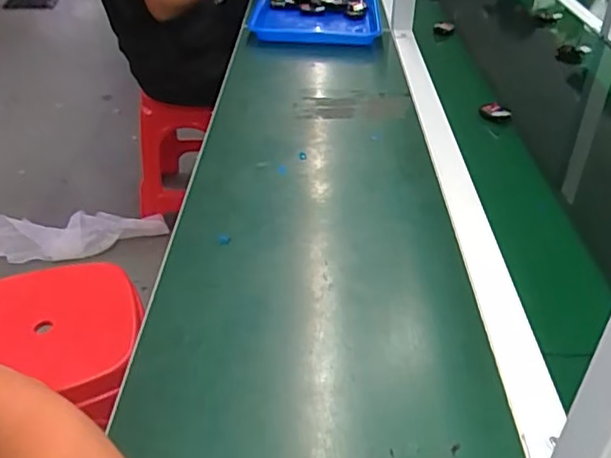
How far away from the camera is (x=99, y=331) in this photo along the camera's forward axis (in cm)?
88.6

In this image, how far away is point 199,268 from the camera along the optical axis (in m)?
0.57

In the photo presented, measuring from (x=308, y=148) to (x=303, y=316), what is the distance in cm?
28.8

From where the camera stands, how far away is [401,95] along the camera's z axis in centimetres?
89.0

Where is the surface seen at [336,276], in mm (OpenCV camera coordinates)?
(31, 46, 565)

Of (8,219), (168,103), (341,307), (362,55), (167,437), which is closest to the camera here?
(167,437)

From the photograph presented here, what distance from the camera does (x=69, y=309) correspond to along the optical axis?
0.93m

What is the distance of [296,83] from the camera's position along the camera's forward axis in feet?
2.94

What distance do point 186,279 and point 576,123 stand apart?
102.7 cm

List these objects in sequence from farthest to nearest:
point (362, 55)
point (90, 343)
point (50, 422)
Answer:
point (362, 55)
point (90, 343)
point (50, 422)

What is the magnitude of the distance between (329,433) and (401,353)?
93 millimetres

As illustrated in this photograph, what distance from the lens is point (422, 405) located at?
438mm

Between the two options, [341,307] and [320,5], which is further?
[320,5]

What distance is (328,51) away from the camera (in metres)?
1.02

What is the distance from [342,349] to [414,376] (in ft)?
0.21

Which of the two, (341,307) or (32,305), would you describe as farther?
(32,305)

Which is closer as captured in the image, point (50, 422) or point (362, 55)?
point (50, 422)

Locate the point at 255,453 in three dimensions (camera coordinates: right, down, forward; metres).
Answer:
(-0.034, 0.156, 0.413)

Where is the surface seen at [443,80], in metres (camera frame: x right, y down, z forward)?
(0.299, -0.320, 1.232)

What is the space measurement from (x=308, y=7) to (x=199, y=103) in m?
0.41

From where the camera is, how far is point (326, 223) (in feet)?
2.06

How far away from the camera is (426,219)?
0.63 m

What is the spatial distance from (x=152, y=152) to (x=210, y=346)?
119.5 centimetres
